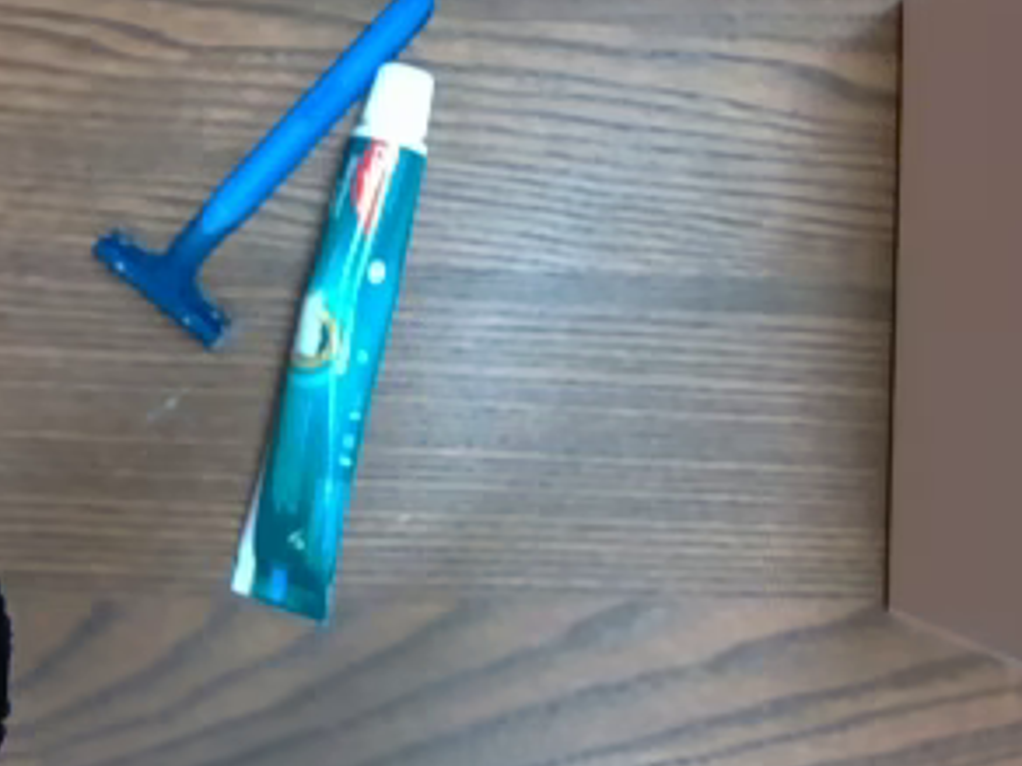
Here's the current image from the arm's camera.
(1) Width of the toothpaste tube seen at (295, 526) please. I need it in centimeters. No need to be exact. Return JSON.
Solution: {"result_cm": 2}
